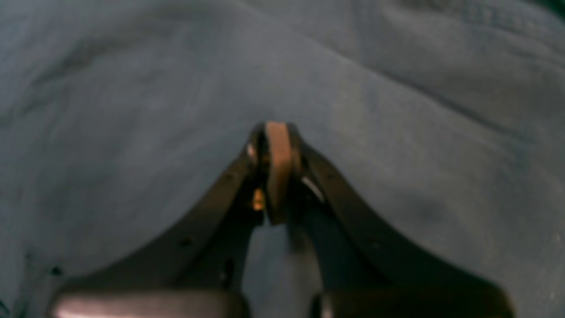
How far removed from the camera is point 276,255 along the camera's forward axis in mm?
132

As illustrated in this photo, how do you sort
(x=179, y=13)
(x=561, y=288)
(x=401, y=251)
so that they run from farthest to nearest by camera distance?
1. (x=179, y=13)
2. (x=561, y=288)
3. (x=401, y=251)

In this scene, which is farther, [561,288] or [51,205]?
[51,205]

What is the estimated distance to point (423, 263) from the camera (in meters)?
0.052

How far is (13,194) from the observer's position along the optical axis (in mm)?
172

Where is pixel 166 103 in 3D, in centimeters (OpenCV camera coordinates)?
(-7.4, -3.6, 15.4)

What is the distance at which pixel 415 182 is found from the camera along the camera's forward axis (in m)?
0.124

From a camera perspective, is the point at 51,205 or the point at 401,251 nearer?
the point at 401,251

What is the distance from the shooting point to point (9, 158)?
6.91 inches

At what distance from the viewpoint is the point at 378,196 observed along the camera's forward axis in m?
0.126

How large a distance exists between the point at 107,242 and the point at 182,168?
0.070m

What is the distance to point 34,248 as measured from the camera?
165 millimetres

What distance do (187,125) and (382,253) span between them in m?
0.133

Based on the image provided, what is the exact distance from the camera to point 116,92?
0.531 feet

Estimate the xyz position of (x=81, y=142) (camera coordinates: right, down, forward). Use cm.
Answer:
(-13.8, -1.1, 16.4)

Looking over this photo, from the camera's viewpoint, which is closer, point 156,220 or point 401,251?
point 401,251

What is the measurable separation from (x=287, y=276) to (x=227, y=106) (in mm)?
103

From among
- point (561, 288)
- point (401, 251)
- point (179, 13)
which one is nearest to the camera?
point (401, 251)

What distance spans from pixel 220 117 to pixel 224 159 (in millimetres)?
26

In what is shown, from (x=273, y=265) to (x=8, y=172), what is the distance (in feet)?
0.680

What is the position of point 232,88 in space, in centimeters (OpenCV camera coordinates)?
(-3.0, -4.3, 14.6)

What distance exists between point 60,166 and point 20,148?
4.0 centimetres

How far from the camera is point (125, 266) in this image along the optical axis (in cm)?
4.9
